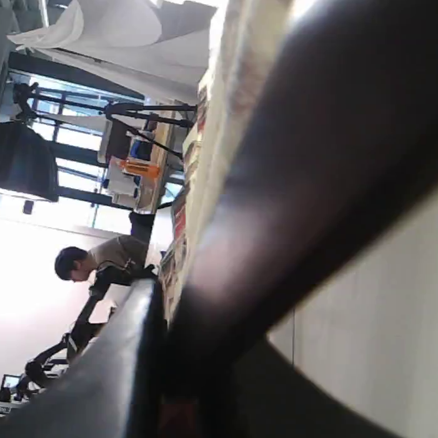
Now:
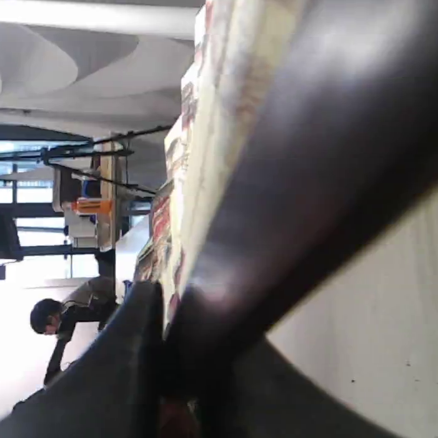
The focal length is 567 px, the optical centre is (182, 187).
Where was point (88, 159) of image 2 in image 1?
[144, 120]
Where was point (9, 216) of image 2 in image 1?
[53, 155]
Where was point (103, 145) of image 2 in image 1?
[164, 111]
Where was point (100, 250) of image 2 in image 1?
[137, 212]
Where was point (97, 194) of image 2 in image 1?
[146, 156]
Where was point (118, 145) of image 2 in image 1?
[179, 115]
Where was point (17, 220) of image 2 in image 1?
[57, 160]
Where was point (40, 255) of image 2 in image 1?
[72, 198]
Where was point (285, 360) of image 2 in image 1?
on the gripper
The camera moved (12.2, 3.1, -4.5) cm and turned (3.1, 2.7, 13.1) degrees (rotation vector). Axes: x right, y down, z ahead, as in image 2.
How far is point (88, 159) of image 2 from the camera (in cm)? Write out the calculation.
Same point in image 1: (144, 120)
Lens distortion: small
Corrected for the turn = (144, 120) rotated by (-3.1, -2.7, -13.1) degrees = (107, 164)
Disparity in x = 107 - 88 = 19 px
Pixels from centre = 107 - 182 = -75 px
Depth = (focal length * move right - pixels from centre * move ahead) / disparity = (567 * 12.2 - (-75) * (-4.5)) / 19 = (6917.4 - 337.5) / 19 = 6579.9 / 19 = 346.3 cm
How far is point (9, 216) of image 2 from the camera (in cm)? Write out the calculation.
Same point in image 1: (53, 155)
Lens distortion: small
Corrected for the turn = (53, 155) rotated by (-3.1, -2.7, -13.1) degrees = (24, 219)
Disparity in x = 24 - 9 = 15 px
Pixels from centre = 24 - 182 = -158 px
Depth = (focal length * move right - pixels from centre * move ahead) / disparity = (567 * 12.2 - (-158) * (-4.5)) / 15 = (6917.4 - 711) / 15 = 6206.4 / 15 = 413.8 cm
